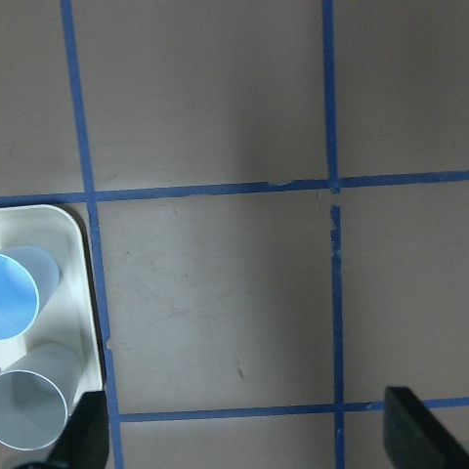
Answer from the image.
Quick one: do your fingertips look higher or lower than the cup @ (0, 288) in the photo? Lower
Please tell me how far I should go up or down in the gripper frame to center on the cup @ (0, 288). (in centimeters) Down by 2.6 cm
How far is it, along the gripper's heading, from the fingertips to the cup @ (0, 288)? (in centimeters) Around 28.0 cm
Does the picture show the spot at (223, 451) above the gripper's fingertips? No
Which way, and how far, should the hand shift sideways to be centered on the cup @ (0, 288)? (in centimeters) Left by 21.7 cm
